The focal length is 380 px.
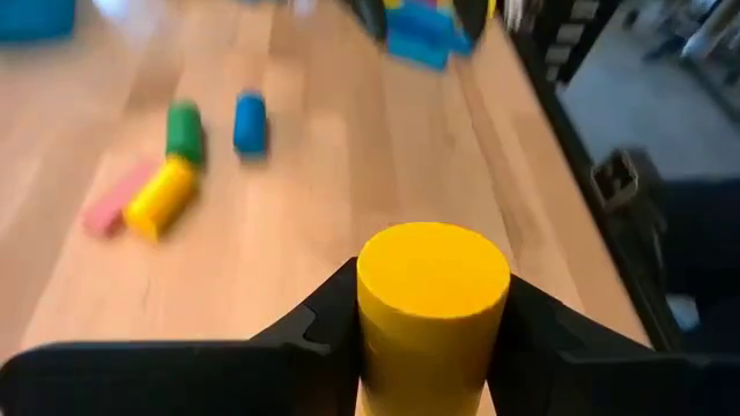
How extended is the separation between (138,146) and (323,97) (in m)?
0.195

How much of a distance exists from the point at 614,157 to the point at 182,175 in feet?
1.286

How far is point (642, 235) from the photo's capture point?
32.9 cm

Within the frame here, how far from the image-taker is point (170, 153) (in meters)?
0.331

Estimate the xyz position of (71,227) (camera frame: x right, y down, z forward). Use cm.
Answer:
(-25.4, 1.3, 31.1)

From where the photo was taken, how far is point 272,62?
451 millimetres

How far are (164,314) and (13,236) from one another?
150 mm

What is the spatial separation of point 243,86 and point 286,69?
5.6 cm

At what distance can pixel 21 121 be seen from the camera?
14.48 inches

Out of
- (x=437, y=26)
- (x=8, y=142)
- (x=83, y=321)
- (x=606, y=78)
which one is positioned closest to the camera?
(x=83, y=321)

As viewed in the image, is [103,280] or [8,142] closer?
[103,280]

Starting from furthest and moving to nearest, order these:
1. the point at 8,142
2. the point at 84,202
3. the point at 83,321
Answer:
the point at 8,142
the point at 84,202
the point at 83,321

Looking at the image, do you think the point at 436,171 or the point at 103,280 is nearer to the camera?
the point at 103,280

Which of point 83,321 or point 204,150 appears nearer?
point 83,321

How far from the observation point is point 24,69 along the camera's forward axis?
0.408 m

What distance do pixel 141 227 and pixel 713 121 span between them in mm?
2294

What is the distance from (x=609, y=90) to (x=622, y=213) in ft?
5.906

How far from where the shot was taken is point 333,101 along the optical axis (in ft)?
1.388

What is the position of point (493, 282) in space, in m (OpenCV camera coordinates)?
(0.023, 0.014, 0.072)

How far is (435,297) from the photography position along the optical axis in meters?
0.069

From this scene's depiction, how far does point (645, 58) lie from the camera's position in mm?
1957

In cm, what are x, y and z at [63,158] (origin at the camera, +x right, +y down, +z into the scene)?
(-29.2, -5.0, 34.9)

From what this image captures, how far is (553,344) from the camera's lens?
61 millimetres
